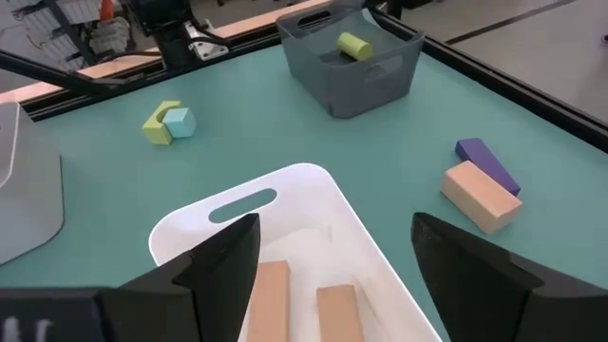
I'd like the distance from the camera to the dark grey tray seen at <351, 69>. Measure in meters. Approximately 0.341m
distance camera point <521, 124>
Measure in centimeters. Approximately 35.2cm
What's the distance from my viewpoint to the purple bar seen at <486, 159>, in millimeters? Approximately 305mm
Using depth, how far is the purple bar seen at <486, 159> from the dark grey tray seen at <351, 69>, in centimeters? Approximately 16.9cm
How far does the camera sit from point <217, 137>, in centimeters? Approximately 40.0cm
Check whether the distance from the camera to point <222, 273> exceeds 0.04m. Yes
